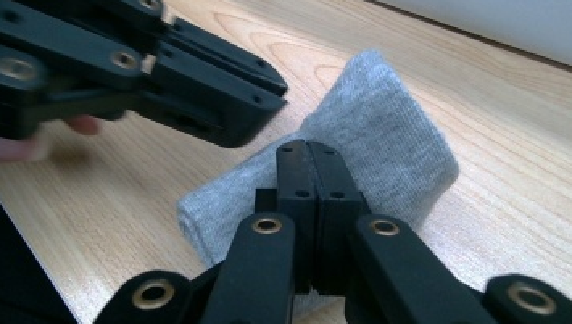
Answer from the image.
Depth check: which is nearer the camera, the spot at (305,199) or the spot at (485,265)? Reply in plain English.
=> The spot at (305,199), I think.
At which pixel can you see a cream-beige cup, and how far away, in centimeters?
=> This photo doesn't show any cream-beige cup.
